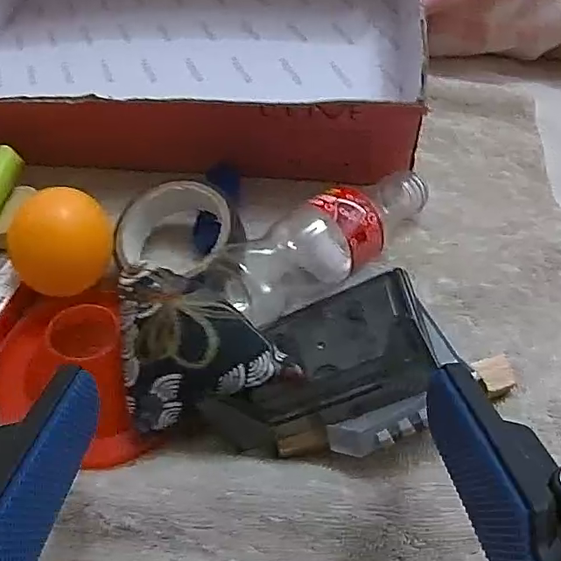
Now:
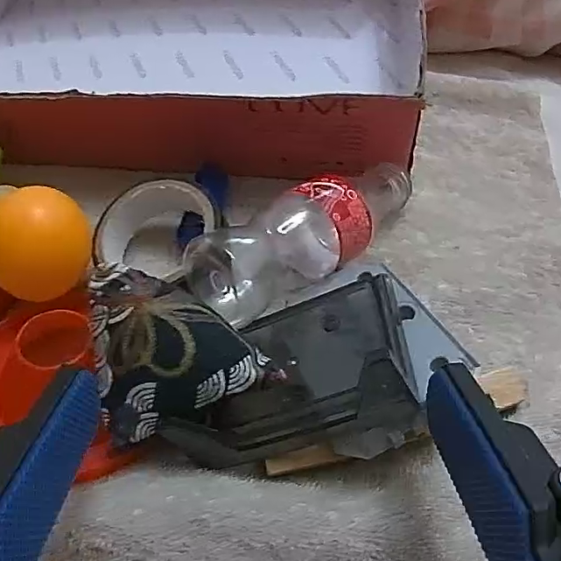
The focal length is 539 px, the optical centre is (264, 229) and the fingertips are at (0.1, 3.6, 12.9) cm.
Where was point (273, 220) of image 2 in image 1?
[291, 231]
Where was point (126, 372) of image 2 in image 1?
[152, 363]
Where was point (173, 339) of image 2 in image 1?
[197, 333]
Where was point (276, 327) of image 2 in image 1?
[292, 324]
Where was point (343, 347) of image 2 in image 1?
[354, 342]
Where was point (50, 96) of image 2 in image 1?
[68, 100]
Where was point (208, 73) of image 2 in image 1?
[217, 77]
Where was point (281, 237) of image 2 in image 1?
[300, 247]
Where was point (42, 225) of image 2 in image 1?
[67, 225]
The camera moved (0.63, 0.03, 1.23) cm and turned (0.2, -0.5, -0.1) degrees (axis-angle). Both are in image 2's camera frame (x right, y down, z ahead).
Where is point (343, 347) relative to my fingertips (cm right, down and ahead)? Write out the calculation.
Same point in image 1: (354, 342)
Lens distortion: small
With the camera's turn undone = (354, 342) rotated by (-0.2, 0.5, 0.1) degrees = (359, 344)
Disparity in x = 359 - 343 = 16 px
Pixels from centre = 359 - 264 = 95 px
Depth = (focal length * move right - pixels from centre * move ahead) / disparity = (539 * 0.63 - 95 * 1.23) / 16 = (339.57 - 116.85) / 16 = 222.72 / 16 = 13.9 cm
Right of the camera = (x - centre x) * depth / focal length = (343 - 264) * 13.9 / 539 = 2.0 cm
Down from the camera = (y - centre y) * depth / focal length = (347 - 229) * 13.9 / 539 = 3.0 cm
From the fingertips = (right, down, depth) - fingertips = (2.0, 3.0, 13.9) - (0.1, 3.6, 12.9) = (1.9, -0.6, 1.0) cm
Between the fingers? maybe
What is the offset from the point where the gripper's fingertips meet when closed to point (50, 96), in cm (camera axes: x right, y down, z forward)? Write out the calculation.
Same point in image 1: (68, 100)
Lens distortion: too large to triangulate
Depth: about 20.6 cm
Right of the camera: about -8.9 cm
Down from the camera: about -5.5 cm
From the fingertips = (right, down, depth) - fingertips = (-8.9, -5.5, 20.6) - (0.1, 3.6, 12.9) = (-9.0, -9.1, 7.7) cm
Between the fingers? no
